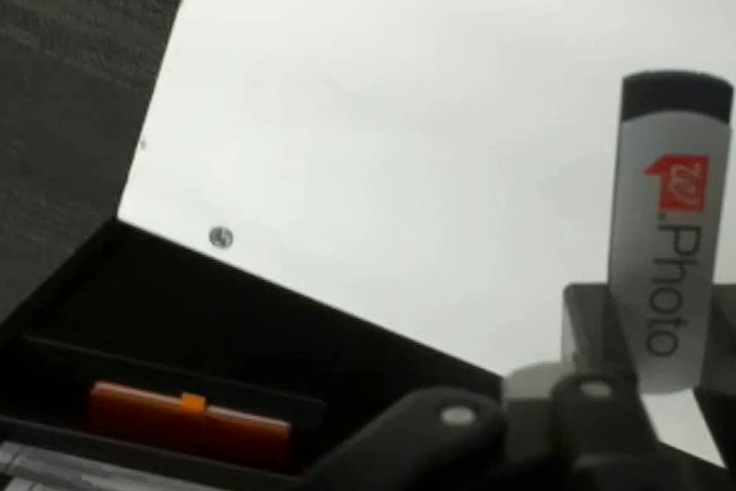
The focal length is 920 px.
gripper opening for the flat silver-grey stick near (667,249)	18 mm
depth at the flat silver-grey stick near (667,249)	159 mm
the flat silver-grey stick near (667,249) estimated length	56 mm
